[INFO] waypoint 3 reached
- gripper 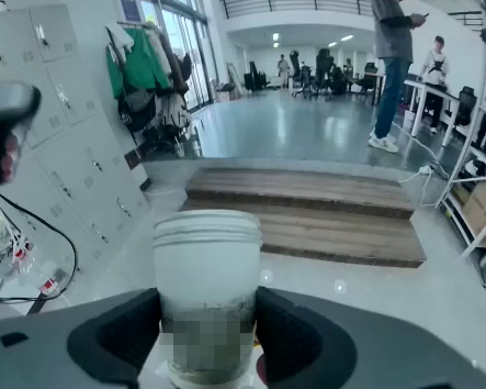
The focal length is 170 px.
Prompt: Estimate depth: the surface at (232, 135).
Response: About 1.89 metres from the camera.

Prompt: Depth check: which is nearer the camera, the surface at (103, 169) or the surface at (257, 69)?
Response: The surface at (103, 169) is in front.

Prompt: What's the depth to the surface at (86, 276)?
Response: 0.73 metres from the camera.

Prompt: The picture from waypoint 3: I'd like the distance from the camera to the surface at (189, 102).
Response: Approximately 3.19 metres.

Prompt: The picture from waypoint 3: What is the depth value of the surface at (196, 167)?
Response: 1.54 metres from the camera.

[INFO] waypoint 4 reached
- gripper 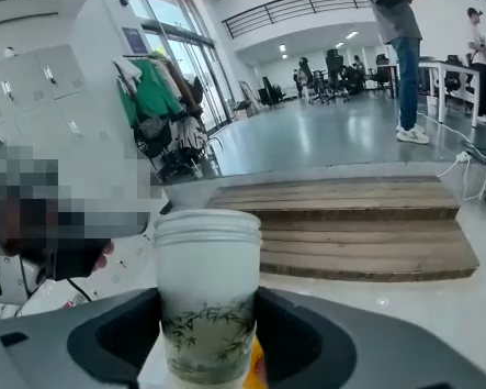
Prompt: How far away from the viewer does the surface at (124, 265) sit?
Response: 0.94 metres, roughly.

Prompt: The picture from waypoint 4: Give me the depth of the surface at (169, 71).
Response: About 1.57 metres.

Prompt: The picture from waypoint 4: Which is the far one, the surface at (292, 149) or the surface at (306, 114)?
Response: Probably the surface at (306, 114).

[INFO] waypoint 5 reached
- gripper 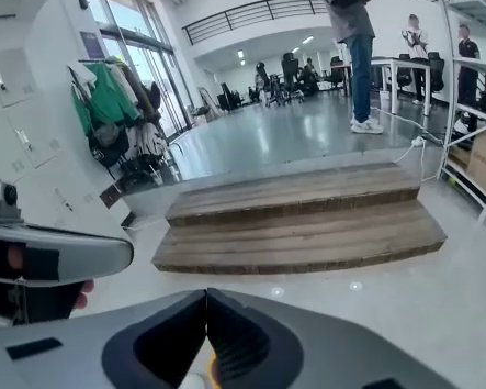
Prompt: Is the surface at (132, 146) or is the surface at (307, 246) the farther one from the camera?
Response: That would be the surface at (132, 146).

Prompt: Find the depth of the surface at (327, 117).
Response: Estimated at 2.09 metres.

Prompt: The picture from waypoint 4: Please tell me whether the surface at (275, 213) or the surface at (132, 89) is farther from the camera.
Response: It's the surface at (132, 89).

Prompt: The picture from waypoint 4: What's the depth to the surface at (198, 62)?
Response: Its depth is about 3.30 metres.

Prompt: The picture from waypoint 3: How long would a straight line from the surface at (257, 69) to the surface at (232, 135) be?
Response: Somewhere around 6.02 metres.

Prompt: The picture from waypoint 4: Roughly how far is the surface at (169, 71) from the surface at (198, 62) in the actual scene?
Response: About 2.39 metres.

